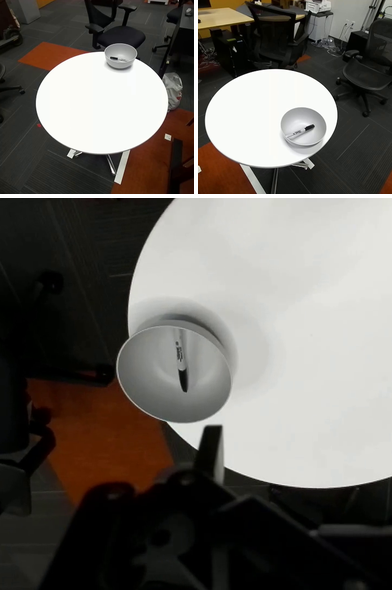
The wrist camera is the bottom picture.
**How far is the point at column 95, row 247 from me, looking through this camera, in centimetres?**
About 130 centimetres.

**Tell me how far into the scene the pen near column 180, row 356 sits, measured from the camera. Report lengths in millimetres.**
About 635 millimetres.

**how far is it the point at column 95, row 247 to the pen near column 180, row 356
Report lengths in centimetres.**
About 82 centimetres.

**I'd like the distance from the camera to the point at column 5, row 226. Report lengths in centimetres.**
About 132 centimetres.

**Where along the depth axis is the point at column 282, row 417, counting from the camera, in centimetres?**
About 69 centimetres.

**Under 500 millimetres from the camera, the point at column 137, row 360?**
Nope.

